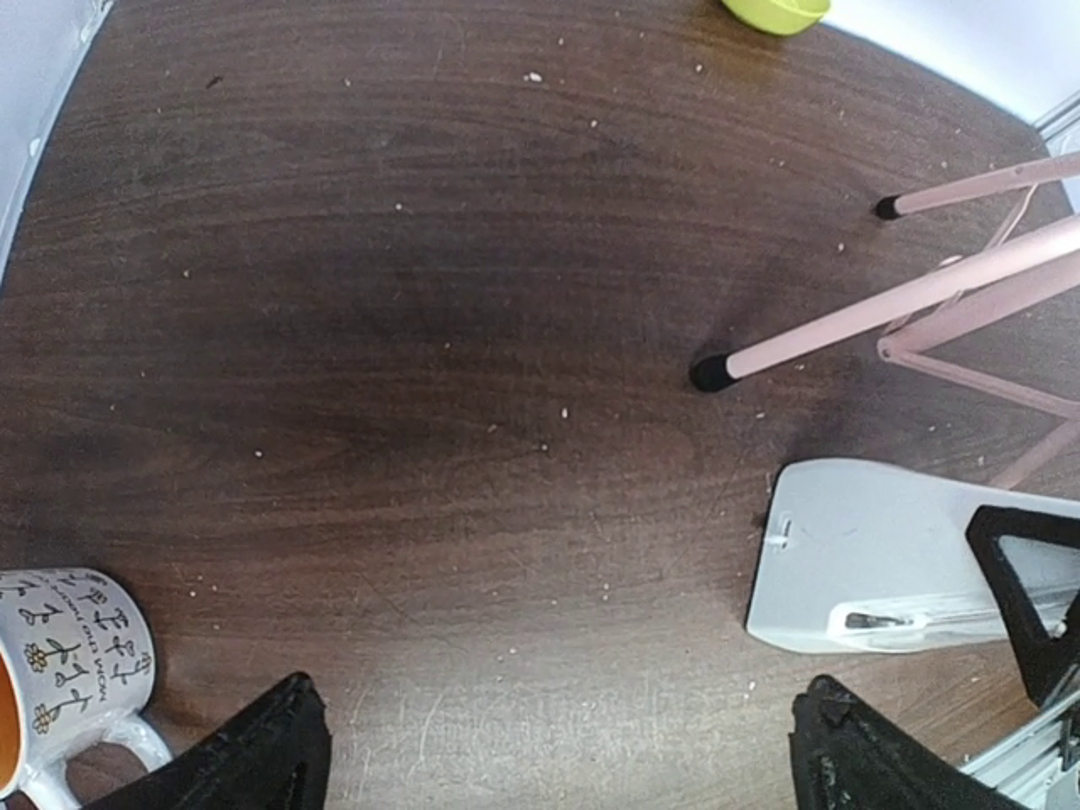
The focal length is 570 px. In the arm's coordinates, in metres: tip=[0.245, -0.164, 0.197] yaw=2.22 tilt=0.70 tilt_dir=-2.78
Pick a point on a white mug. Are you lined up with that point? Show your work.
White mug: pixel (103, 679)
Spot straight below the gripper: (474, 614)
Gap right in the image ≈ -0.169 m
Gap up in the image ≈ -0.037 m
Image right, in the arm's axes = (cos(yaw), sin(yaw)) = (cos(2.22), sin(2.22)) = (-0.605, 0.797)
Image up, in the arm's axes = (-sin(yaw), cos(yaw)) = (-0.797, -0.605)
Move = gap right · image right + gap up · image up = -0.169 · (-0.605, 0.797) + (-0.037) · (-0.797, -0.605) = (0.132, -0.112) m
New position = tip + move = (0.245, -0.164) + (0.132, -0.112) = (0.377, -0.276) m
Distance to move = √(0.132² + (-0.112)²) = 0.173 m
Lined up (within 0.02 m)? 0.173 ≥ 0.02, so no
